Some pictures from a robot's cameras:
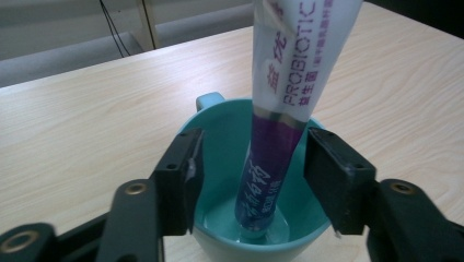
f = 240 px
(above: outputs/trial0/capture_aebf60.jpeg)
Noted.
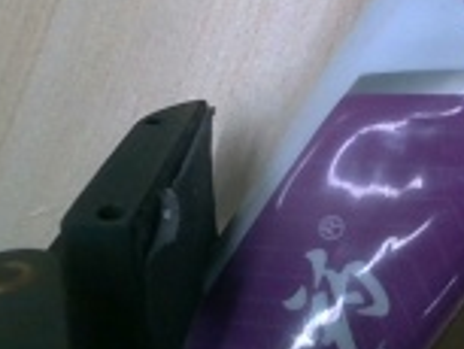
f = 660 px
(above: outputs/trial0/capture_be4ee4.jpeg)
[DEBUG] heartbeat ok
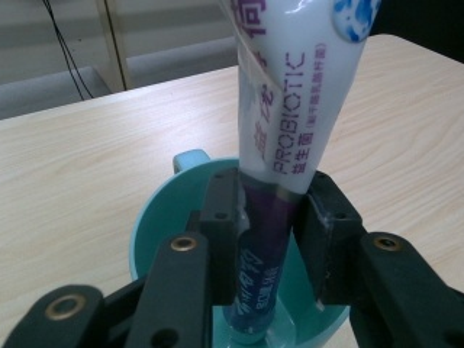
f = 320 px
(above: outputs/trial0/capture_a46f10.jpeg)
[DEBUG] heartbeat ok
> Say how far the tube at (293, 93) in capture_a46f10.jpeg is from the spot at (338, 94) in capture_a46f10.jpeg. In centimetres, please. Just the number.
0.9
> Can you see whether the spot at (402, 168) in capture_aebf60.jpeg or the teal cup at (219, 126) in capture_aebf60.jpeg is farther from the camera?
spot at (402, 168) in capture_aebf60.jpeg
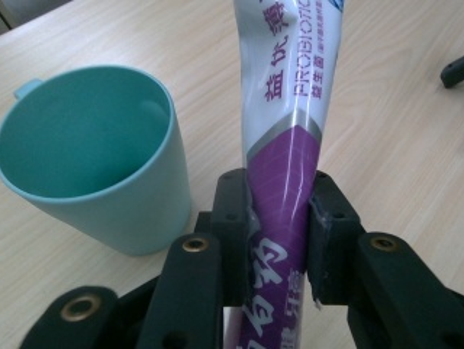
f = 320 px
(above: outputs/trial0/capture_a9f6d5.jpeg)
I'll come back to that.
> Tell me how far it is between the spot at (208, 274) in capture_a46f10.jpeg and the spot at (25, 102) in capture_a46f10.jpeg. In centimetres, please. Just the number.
167.1
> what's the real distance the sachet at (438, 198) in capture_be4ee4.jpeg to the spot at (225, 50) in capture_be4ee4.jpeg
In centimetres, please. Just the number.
5.5
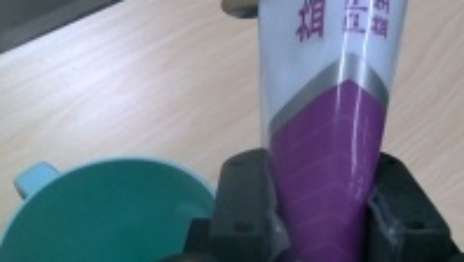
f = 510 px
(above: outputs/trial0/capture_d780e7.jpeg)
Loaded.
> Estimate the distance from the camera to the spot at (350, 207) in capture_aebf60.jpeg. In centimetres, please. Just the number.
7.2
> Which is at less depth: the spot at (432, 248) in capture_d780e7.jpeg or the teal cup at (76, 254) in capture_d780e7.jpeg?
spot at (432, 248) in capture_d780e7.jpeg
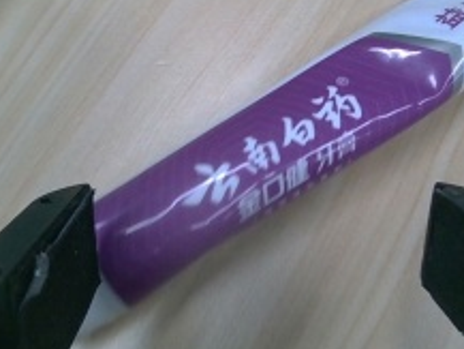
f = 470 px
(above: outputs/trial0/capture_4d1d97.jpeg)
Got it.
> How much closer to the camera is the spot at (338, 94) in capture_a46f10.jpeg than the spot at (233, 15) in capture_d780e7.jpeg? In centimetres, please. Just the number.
41.4
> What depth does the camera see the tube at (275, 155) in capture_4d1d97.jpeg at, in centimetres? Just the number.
12.1
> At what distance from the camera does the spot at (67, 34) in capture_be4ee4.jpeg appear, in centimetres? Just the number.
12.5
